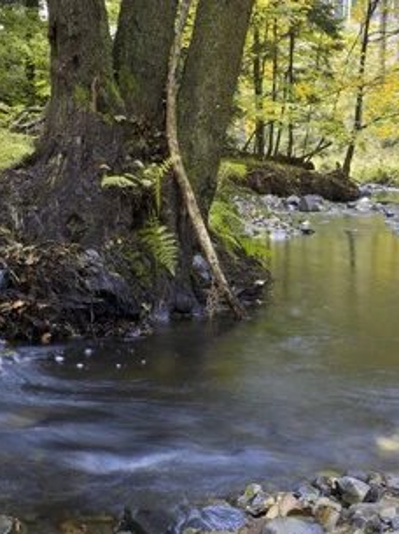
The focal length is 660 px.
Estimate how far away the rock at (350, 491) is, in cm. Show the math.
Opposite edges: (336, 489), (370, 489)
Real size ≈ 15.5 cm
Apparent size = 370 - 336 = 34 px
Depth = focal length × real size / apparent size = 660 × 15.5 / 34 = 300.9 cm
